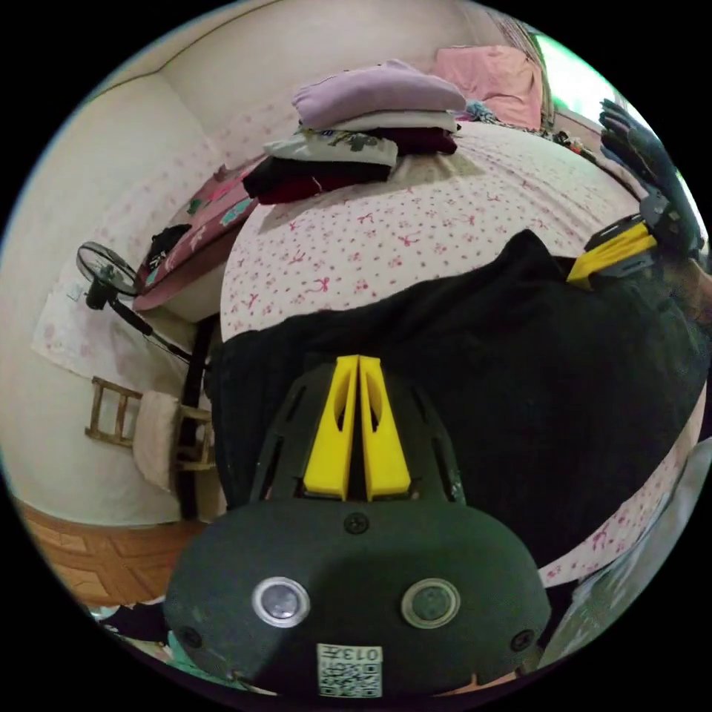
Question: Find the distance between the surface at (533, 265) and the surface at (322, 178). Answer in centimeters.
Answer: 40.8 centimeters

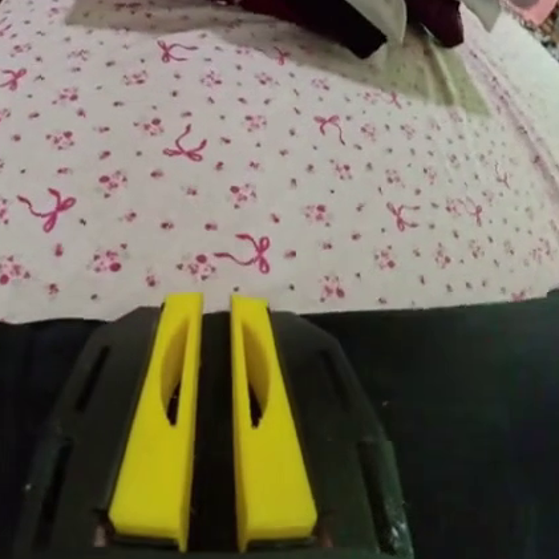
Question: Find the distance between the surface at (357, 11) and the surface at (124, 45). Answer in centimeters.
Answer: 22.2 centimeters

